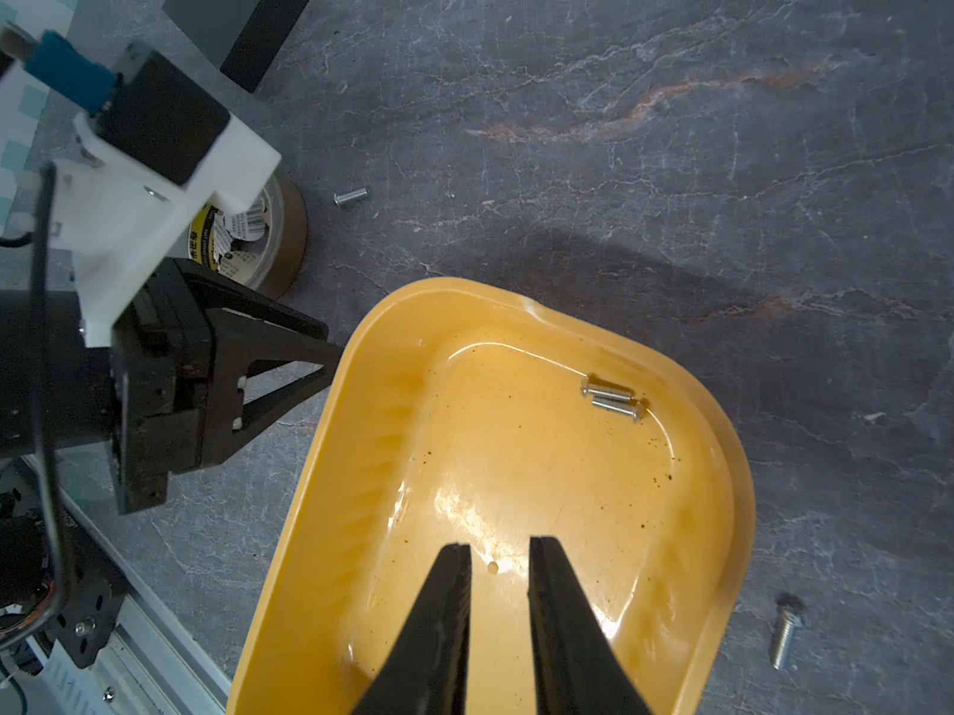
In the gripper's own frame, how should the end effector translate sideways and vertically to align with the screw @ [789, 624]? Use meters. 0.118 m right / 0.081 m down
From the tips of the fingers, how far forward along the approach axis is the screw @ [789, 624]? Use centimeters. about 3.9 cm
